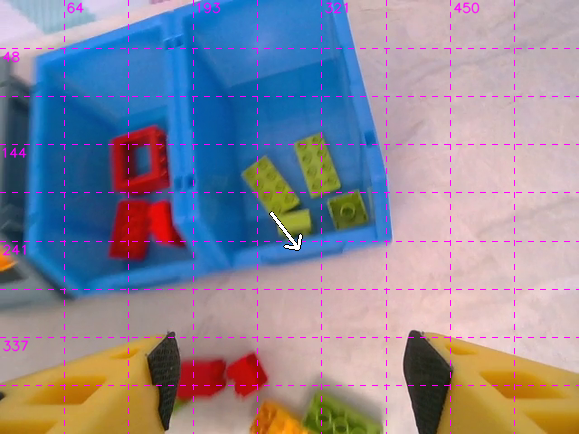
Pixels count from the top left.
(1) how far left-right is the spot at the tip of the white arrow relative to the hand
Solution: 1 centimeter right
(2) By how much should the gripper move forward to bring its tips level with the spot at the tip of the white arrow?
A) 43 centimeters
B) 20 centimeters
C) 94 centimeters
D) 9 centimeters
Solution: B
